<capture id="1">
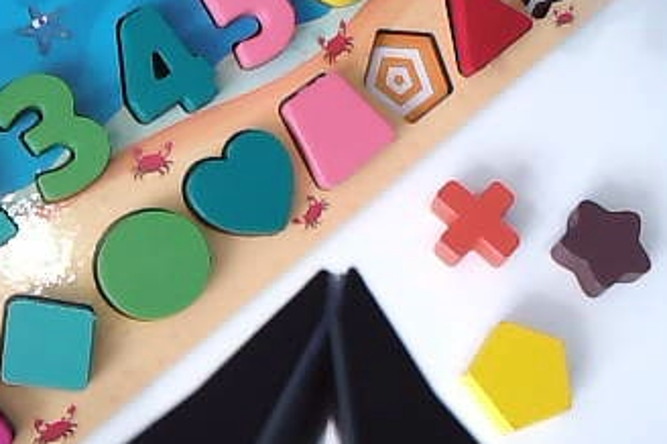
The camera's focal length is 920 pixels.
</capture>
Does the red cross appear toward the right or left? Right.
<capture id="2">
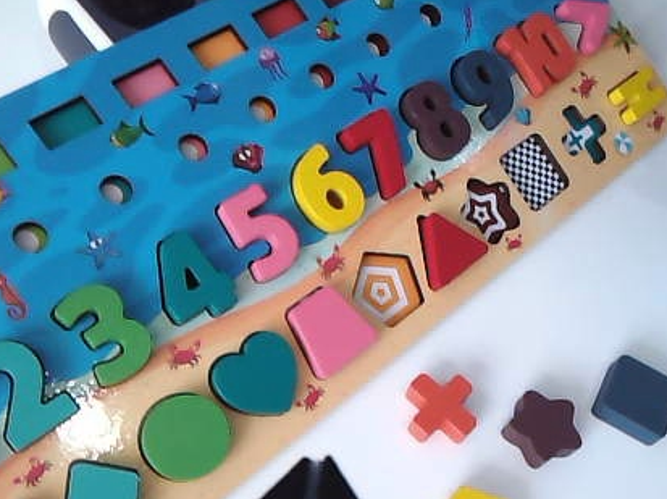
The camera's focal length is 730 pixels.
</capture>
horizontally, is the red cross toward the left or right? Right.
